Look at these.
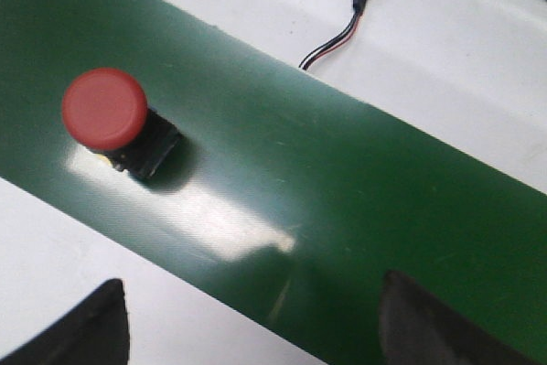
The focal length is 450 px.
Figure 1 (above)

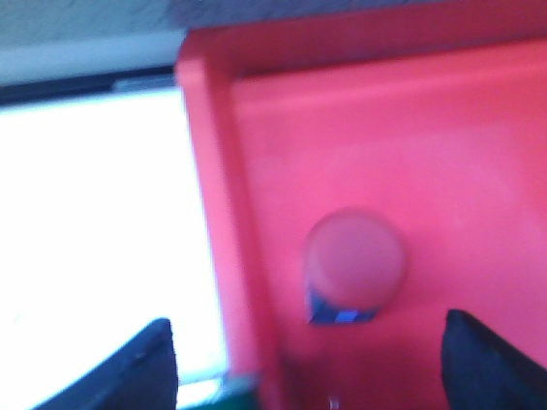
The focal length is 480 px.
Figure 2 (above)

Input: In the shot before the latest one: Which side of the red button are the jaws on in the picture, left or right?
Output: right
